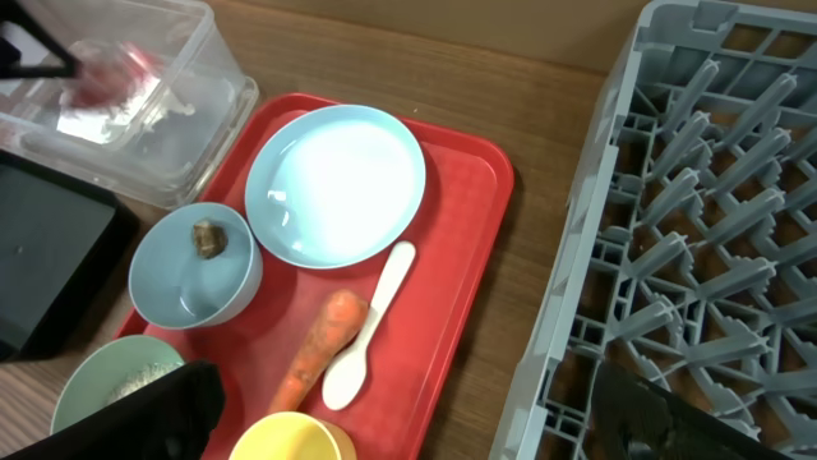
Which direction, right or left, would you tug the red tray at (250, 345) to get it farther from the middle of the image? left
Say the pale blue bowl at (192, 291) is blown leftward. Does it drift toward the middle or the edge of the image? the edge
